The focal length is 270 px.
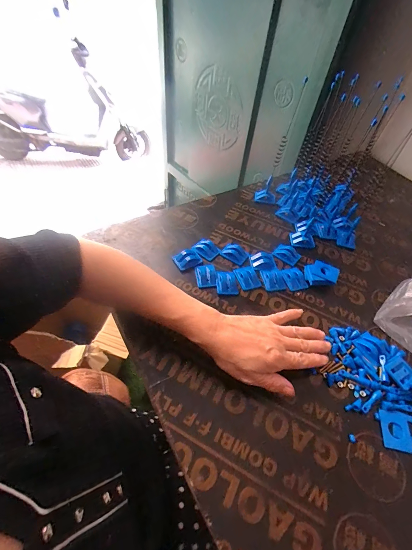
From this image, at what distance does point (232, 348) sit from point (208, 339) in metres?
0.030

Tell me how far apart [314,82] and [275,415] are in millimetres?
746

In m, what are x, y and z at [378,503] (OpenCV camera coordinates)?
(0.180, 0.238, 0.283)

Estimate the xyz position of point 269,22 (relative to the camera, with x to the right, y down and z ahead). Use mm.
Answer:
(164, -648, 698)

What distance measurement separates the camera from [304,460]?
0.303 m

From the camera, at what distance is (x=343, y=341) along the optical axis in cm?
39.6

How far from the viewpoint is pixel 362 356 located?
38.0cm

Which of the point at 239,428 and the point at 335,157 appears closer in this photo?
the point at 239,428

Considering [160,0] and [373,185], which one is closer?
[373,185]

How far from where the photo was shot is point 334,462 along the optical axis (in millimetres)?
304

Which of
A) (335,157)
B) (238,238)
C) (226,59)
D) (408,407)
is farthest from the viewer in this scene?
(226,59)

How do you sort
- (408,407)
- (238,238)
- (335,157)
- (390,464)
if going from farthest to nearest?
(335,157) → (238,238) → (408,407) → (390,464)

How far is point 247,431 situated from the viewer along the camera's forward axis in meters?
0.317

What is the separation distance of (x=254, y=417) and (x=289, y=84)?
83.9cm

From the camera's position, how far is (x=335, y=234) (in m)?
0.535

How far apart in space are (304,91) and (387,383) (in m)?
0.702

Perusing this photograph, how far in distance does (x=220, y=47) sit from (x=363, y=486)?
1143 mm

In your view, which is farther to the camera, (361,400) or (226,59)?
(226,59)

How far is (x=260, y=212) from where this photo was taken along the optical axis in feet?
1.896

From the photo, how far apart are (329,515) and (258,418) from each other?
0.108 meters

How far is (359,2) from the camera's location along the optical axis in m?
0.556

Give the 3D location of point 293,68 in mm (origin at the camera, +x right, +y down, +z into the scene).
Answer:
(238, -560, 736)

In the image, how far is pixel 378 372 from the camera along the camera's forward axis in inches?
14.44
